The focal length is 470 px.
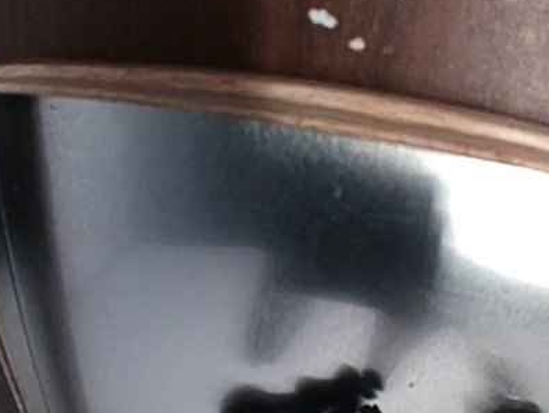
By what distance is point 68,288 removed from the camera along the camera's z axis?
105 mm

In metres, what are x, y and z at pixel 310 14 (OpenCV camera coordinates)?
(0.006, -0.032, 0.073)

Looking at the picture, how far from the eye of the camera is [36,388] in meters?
0.12

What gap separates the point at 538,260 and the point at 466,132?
1.37 inches

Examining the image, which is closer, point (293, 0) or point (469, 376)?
point (293, 0)

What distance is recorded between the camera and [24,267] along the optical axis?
0.11 m

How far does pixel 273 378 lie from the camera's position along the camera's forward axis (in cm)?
10.5

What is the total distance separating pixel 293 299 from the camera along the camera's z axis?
0.09 m

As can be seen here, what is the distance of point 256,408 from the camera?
0.11 m

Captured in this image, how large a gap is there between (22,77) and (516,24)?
0.09m

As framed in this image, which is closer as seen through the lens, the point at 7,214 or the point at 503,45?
the point at 503,45

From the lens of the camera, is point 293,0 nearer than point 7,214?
Yes

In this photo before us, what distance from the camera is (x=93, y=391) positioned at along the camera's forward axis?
12.1 cm

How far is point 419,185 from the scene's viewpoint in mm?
80

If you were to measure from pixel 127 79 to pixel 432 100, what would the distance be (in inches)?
1.99

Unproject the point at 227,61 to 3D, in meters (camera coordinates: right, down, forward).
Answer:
(-0.008, -0.025, 0.079)

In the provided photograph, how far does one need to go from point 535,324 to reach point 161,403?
96mm

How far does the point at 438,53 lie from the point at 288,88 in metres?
0.03

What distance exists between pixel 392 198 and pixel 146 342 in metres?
0.07

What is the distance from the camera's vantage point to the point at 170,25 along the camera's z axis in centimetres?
7.7

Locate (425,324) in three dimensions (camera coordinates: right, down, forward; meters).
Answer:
(0.031, 0.024, 0.091)
